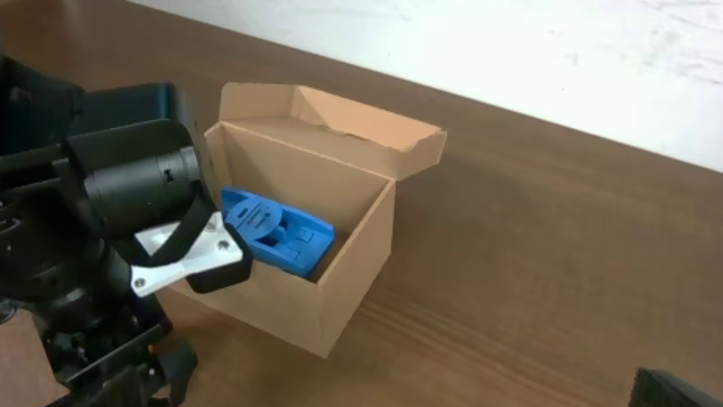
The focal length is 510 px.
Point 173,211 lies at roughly 26 centimeters from the camera.
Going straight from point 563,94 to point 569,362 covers 39 centimeters.
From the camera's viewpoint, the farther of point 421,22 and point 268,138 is point 421,22.
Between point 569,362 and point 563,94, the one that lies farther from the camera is point 563,94.
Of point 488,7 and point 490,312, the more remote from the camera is point 488,7.
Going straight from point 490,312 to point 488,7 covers 41 centimeters.
